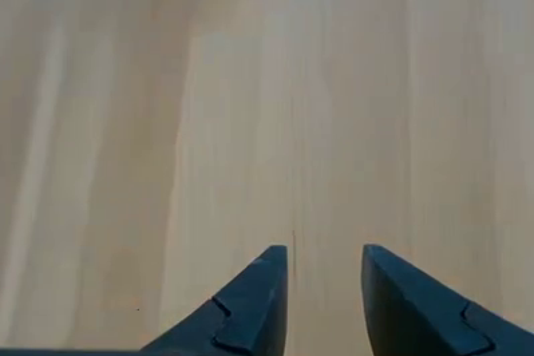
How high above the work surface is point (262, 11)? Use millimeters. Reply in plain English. Its height is 0 millimetres.
